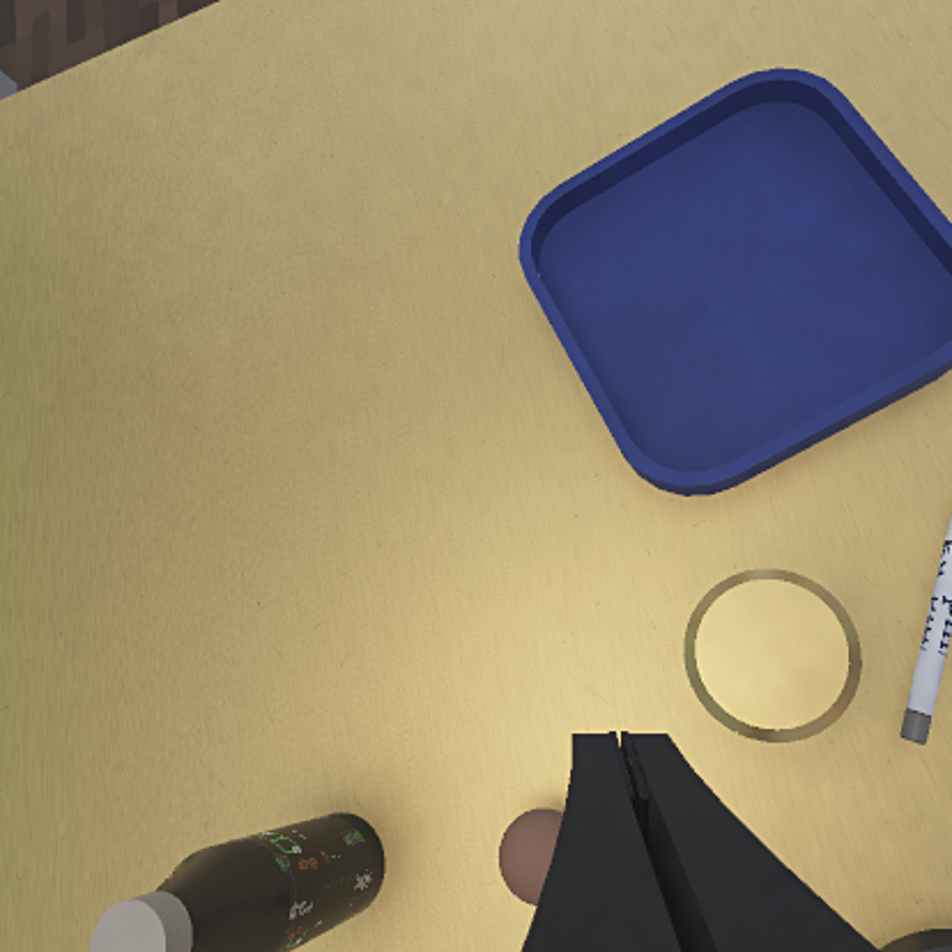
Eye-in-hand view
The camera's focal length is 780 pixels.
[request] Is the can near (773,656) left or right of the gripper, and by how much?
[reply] Right by 60 millimeters
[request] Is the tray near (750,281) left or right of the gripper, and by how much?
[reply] Right by 107 millimeters
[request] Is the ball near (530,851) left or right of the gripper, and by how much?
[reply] Left by 12 millimeters
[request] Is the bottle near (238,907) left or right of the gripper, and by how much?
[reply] Left by 120 millimeters
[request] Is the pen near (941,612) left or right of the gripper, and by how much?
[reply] Right by 168 millimeters
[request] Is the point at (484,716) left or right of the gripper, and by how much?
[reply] Left by 34 millimeters
